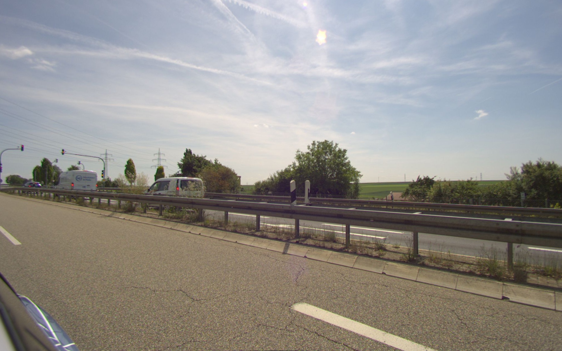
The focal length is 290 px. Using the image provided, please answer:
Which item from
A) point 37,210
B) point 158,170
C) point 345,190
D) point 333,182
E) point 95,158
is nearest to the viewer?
point 37,210

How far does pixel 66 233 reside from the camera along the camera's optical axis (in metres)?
8.26

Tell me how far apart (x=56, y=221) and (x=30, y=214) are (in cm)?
385

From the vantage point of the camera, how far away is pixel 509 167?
79.7 feet

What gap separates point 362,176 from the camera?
141 ft

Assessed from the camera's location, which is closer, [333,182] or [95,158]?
[333,182]

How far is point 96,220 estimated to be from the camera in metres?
10.9

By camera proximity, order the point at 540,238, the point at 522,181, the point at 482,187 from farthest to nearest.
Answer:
1. the point at 482,187
2. the point at 522,181
3. the point at 540,238

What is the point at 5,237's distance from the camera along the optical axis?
770cm

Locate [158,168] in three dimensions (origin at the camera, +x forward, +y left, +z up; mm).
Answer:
(67587, 27290, 1389)

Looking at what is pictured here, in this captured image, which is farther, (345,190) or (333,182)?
(333,182)

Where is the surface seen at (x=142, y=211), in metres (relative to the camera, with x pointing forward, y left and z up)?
(12.82, 5.87, -1.59)

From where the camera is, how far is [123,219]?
36.6 ft

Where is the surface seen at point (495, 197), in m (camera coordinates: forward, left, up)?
(24.87, -18.64, -1.92)

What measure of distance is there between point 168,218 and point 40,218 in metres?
5.71

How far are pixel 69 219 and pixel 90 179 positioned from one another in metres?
16.2

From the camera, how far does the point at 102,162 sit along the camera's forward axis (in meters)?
51.5

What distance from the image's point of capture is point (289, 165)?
142ft

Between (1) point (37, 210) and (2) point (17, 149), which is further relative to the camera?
(2) point (17, 149)

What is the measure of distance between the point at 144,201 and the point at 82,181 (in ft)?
57.7

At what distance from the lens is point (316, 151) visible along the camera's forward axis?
40.0 metres

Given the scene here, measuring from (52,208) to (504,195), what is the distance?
32.6 m

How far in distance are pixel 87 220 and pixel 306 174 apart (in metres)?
31.9
